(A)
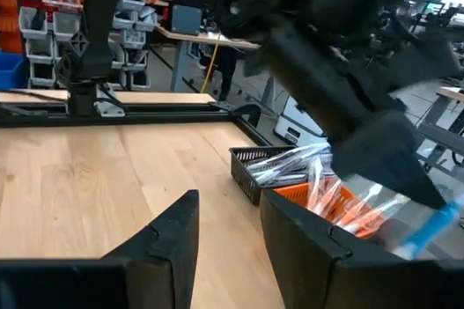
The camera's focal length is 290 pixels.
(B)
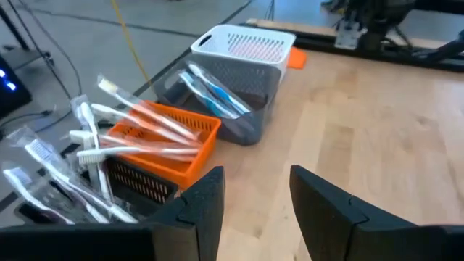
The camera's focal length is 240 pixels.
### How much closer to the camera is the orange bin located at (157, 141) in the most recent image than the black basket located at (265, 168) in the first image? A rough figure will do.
160 millimeters

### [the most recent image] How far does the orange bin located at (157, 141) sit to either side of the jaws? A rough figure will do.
left: 128 millimeters

